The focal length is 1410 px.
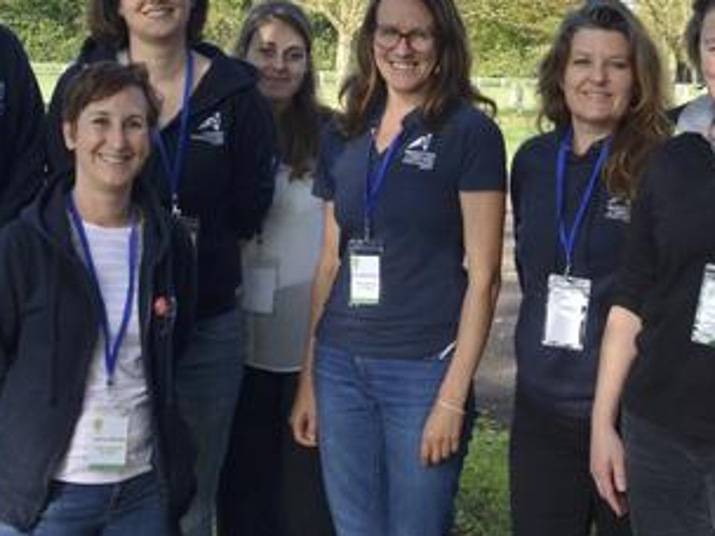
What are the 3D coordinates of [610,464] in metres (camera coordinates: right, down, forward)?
(0.58, 0.45, 3.26)

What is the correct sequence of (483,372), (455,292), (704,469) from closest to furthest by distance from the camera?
(704,469) → (455,292) → (483,372)

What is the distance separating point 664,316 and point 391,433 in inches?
36.3

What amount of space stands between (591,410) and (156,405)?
103 centimetres

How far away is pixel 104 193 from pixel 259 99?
84 centimetres

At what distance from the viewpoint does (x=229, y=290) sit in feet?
12.9

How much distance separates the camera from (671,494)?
3104mm

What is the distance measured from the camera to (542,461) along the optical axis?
3.49m

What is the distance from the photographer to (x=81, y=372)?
319 cm

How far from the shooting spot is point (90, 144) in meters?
3.23

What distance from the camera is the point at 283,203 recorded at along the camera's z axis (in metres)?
4.18

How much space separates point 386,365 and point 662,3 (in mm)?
28618

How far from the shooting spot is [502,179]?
12.0 feet

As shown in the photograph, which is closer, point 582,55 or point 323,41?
point 582,55

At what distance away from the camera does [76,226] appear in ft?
10.6

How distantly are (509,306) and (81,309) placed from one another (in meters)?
8.13

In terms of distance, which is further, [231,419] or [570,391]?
[231,419]

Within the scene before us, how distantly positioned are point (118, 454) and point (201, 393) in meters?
0.67

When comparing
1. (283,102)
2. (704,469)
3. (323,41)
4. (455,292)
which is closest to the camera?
(704,469)

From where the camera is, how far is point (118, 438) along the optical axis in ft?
10.6

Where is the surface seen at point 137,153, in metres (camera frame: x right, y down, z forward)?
(-0.51, -0.26, 3.25)

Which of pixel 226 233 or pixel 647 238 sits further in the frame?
pixel 226 233

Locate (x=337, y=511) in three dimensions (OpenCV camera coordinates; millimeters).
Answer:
(-54, 651, 3854)
